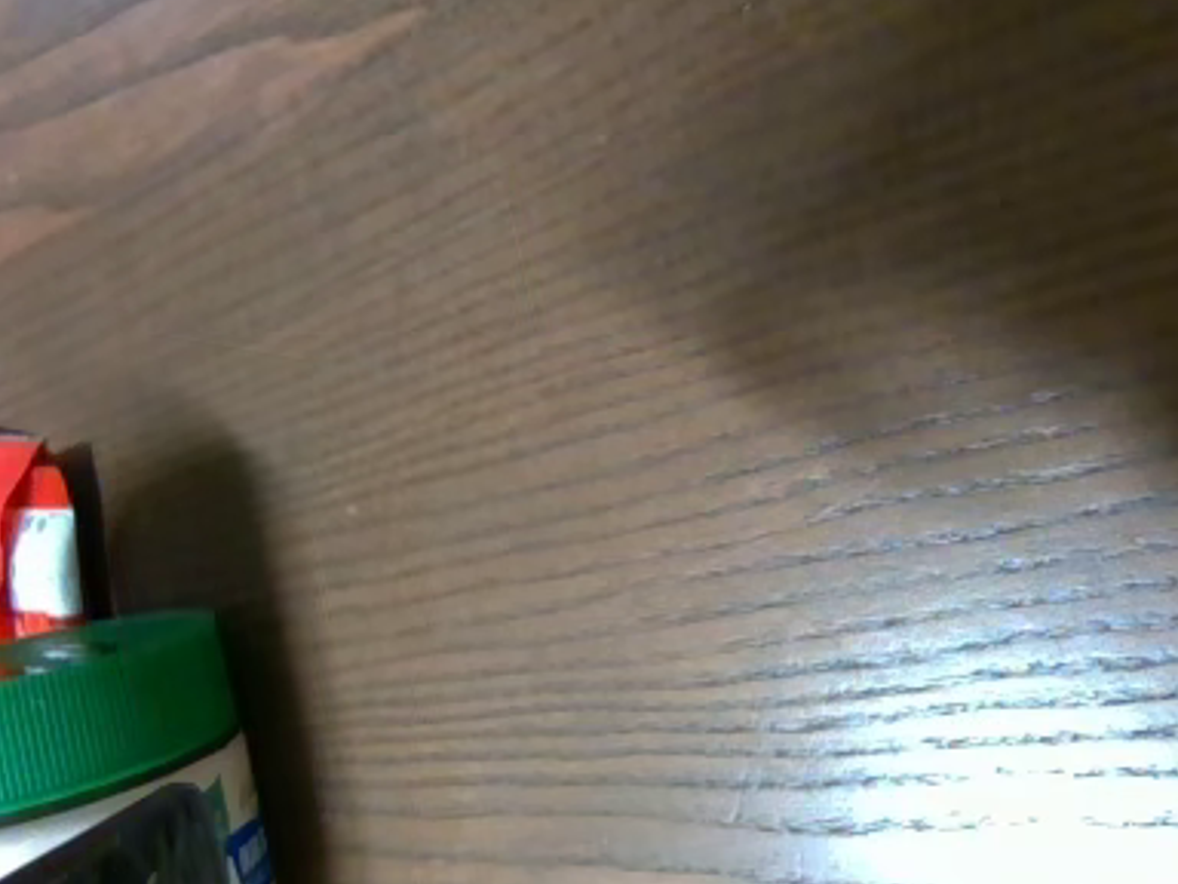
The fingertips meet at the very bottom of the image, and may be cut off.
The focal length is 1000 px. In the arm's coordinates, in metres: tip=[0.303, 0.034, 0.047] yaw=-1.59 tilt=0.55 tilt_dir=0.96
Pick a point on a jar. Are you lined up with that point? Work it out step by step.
Jar: at (7, 741)
Where the gripper would land: (882, 673)
Gap right in the picture: about -0.137 m
Gap up in the picture: about -0.020 m
Picture right, in the arm's axes = (cos(yaw), sin(yaw)) = (cos(-1.59), sin(-1.59)) = (-0.019, -1.000)
Picture up, in the arm's axes = (-sin(yaw), cos(yaw)) = (1.000, -0.019)
Move = gap right * picture right + gap up * picture up = -0.137 * (-0.019, -1.000) + (-0.020) * (1.000, -0.019) = (-0.017, 0.137) m
Goal = tip + move = (0.303, 0.034) + (-0.017, 0.137) = (0.286, 0.171) m
Distance to move = sqrt((-0.017)^2 + 0.137^2) = 0.138 m
Lined up (within 0.02 m)? 0.138 >= 0.02, so no
